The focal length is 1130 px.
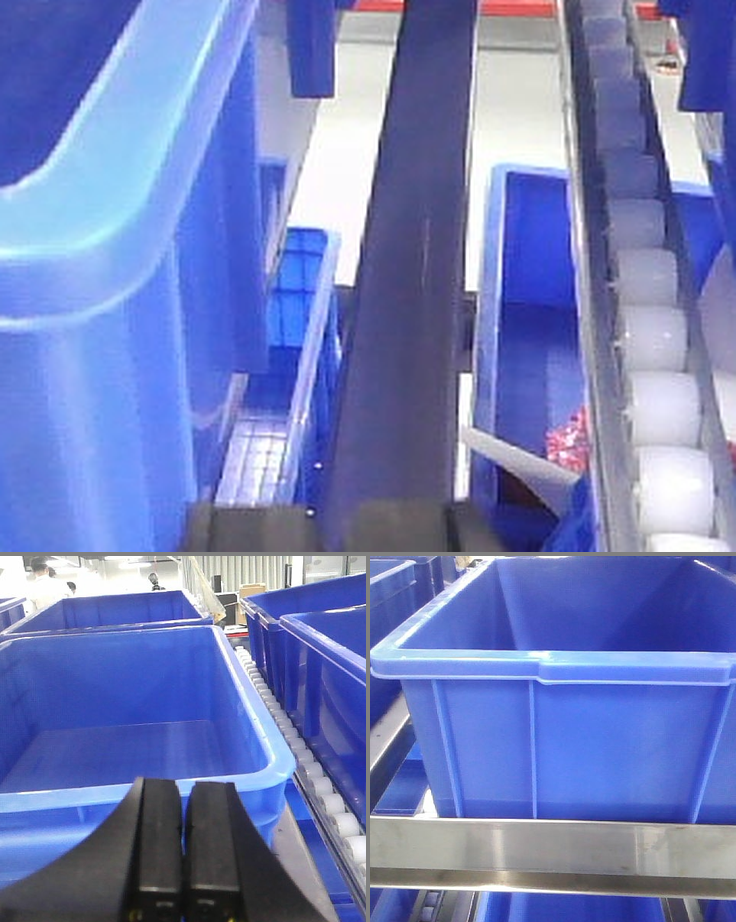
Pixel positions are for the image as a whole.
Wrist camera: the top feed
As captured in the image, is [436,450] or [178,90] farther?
[436,450]

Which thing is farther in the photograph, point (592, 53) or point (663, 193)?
point (592, 53)

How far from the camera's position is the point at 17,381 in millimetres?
185

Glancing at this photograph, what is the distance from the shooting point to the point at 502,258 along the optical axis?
1.214 metres

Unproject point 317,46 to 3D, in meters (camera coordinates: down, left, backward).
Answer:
(-0.097, 0.021, -0.478)

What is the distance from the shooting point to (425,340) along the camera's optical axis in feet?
1.195

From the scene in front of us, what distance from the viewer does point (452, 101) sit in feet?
1.638

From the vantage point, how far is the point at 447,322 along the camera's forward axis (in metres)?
0.374

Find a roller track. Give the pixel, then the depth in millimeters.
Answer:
(656, 430), 383 millimeters

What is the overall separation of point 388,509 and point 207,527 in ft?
0.059

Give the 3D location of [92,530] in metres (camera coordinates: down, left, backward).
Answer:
(0.048, 0.052, -0.212)

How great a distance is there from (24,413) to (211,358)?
10.3 cm

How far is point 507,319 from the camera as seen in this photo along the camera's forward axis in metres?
1.220

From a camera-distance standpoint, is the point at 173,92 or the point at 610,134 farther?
the point at 610,134

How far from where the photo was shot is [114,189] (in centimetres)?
17.3

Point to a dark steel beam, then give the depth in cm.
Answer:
(418, 223), 42.2 cm

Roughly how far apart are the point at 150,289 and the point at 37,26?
464mm

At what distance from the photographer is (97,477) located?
204 millimetres

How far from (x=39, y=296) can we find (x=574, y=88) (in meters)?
0.441
